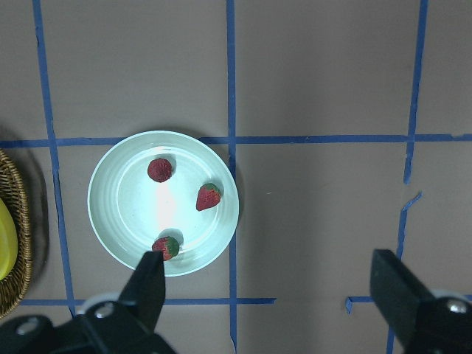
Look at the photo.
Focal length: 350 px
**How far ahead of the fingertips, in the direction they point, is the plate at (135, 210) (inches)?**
Roughly 12.4 in

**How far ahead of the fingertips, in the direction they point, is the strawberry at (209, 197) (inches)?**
Roughly 11.5 in

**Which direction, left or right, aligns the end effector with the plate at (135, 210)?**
Left

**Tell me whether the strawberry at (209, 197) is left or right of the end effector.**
Left

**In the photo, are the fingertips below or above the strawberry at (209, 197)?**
Below

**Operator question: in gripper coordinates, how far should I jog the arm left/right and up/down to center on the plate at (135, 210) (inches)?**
Left by 6.7 in and down by 3.0 in

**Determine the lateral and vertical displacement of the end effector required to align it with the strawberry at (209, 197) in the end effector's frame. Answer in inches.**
Left by 2.4 in and down by 2.0 in

